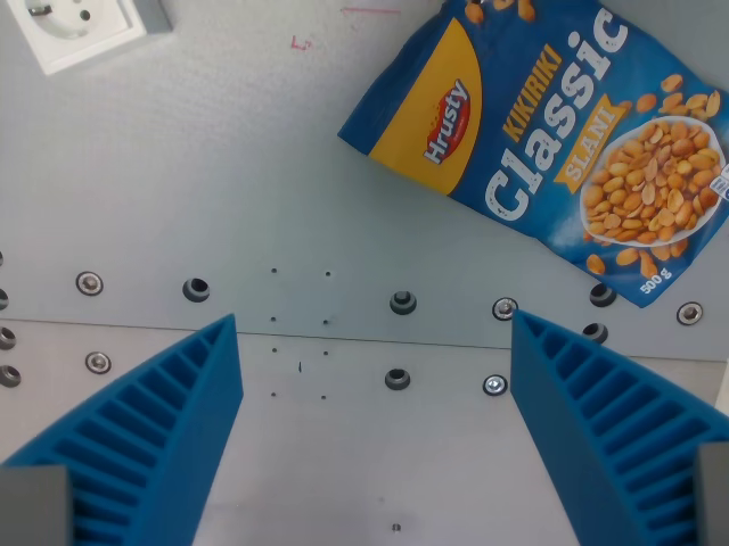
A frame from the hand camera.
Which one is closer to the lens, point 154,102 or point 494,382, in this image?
point 154,102
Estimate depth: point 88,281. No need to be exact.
46 cm
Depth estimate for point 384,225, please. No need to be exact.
44 cm
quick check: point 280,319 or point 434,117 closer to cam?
point 434,117
